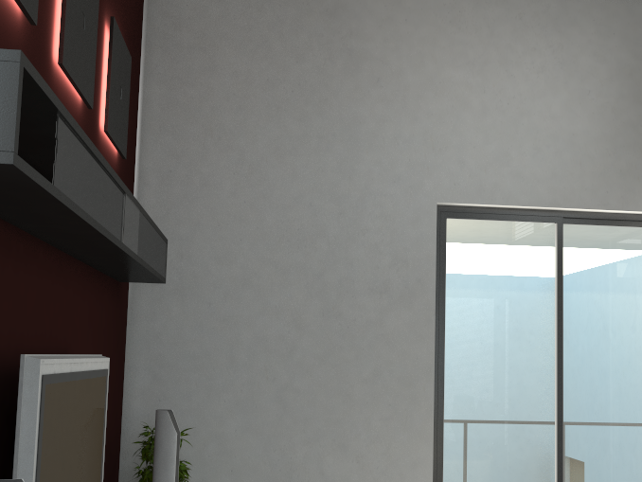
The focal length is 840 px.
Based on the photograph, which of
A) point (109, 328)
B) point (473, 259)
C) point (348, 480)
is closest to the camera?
point (109, 328)

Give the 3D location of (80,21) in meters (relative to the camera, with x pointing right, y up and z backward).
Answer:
(-1.13, 1.03, -4.03)

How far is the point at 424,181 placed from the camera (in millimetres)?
6366

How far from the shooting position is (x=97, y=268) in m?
4.80

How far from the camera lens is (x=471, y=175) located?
6399 millimetres

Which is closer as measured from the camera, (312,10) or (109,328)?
(109,328)

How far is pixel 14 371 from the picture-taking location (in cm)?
329

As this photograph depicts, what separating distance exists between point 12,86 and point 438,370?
4631 mm

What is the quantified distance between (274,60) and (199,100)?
0.64 m

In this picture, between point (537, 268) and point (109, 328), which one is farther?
point (537, 268)

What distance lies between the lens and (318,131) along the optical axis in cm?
635

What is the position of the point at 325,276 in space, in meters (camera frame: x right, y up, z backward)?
(0.03, -0.27, -6.21)

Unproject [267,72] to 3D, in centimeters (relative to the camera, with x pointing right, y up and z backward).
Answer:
(-40, 127, -639)

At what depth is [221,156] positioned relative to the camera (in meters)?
6.27

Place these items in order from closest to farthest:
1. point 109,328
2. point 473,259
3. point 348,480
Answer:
1. point 109,328
2. point 348,480
3. point 473,259

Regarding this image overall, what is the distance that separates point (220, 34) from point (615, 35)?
10.1 ft

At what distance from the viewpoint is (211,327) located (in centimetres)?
610

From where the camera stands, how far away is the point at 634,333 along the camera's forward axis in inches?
254

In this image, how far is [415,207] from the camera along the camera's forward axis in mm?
6330

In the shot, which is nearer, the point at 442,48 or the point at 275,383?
the point at 275,383

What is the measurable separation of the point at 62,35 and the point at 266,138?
8.84 ft

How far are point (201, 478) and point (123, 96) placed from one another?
2699mm

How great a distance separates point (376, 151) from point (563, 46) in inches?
68.0
